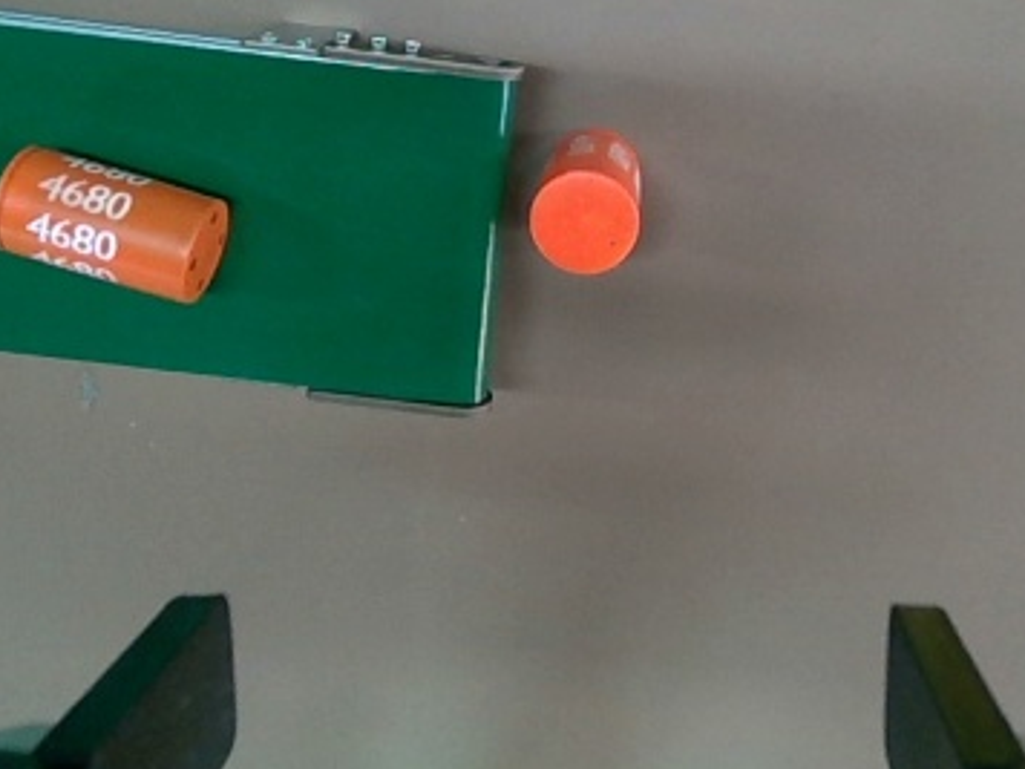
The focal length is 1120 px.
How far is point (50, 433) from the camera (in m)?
0.589
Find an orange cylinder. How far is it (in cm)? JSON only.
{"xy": [76, 214], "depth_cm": 45.2}
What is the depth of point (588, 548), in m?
0.607
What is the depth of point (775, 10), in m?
0.519
